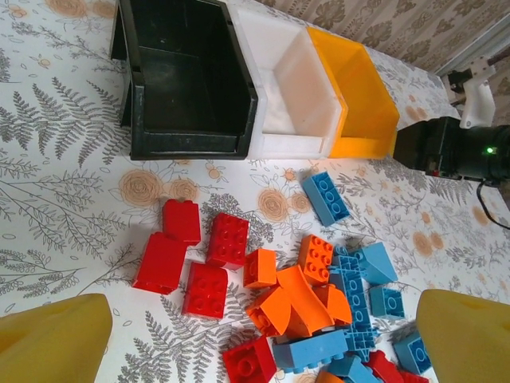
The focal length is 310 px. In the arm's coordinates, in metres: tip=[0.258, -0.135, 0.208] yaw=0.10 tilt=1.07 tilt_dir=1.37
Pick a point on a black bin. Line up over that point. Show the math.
Black bin: pixel (190, 95)
Where the gripper would land: (144, 349)
Gap right in the picture ≈ 0.002 m
Gap up in the picture ≈ 0.273 m
Picture right, in the arm's axes = (cos(yaw), sin(yaw)) = (cos(0.10), sin(0.10)) = (0.995, 0.100)
Picture up, in the arm's axes = (-sin(yaw), cos(yaw)) = (-0.100, 0.995)
Move = gap right × picture right + gap up × picture up = 0.002 × (0.995, 0.100) + 0.273 × (-0.100, 0.995) = (-0.025, 0.272) m
New position = tip + move = (0.258, -0.135) + (-0.025, 0.272) = (0.233, 0.137) m
Length of the move = √((-0.025)² + 0.272²) = 0.273 m
Already lined up (within 0.02 m)? 0.273 ≥ 0.02, so no
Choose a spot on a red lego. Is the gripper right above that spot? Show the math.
Red lego: pixel (205, 293)
Where the gripper would land: (144, 349)
Gap right in the picture ≈ 0.040 m
Gap up in the picture ≈ 0.043 m
Picture right, in the arm's axes = (cos(yaw), sin(yaw)) = (cos(0.10), sin(0.10)) = (0.995, 0.100)
Picture up, in the arm's axes = (-sin(yaw), cos(yaw)) = (-0.100, 0.995)
Move = gap right × picture right + gap up × picture up = 0.040 × (0.995, 0.100) + 0.043 × (-0.100, 0.995) = (0.036, 0.047) m
New position = tip + move = (0.258, -0.135) + (0.036, 0.047) = (0.294, -0.088) m
Length of the move = √(0.036² + 0.047²) = 0.059 m
Lined up (within 0.02 m)? 0.059 ≥ 0.02, so no
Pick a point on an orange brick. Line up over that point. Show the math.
Orange brick: pixel (259, 262)
Where the gripper would land: (144, 349)
Gap right in the picture ≈ 0.085 m
Gap up in the picture ≈ 0.073 m
Picture right, in the arm's axes = (cos(yaw), sin(yaw)) = (cos(0.10), sin(0.10)) = (0.995, 0.100)
Picture up, in the arm's axes = (-sin(yaw), cos(yaw)) = (-0.100, 0.995)
Move = gap right × picture right + gap up × picture up = 0.085 × (0.995, 0.100) + 0.073 × (-0.100, 0.995) = (0.077, 0.081) m
New position = tip + move = (0.258, -0.135) + (0.077, 0.081) = (0.335, -0.054) m
Length of the move = √(0.077² + 0.081²) = 0.112 m
Already lined up (within 0.02 m)? 0.112 ≥ 0.02, so no
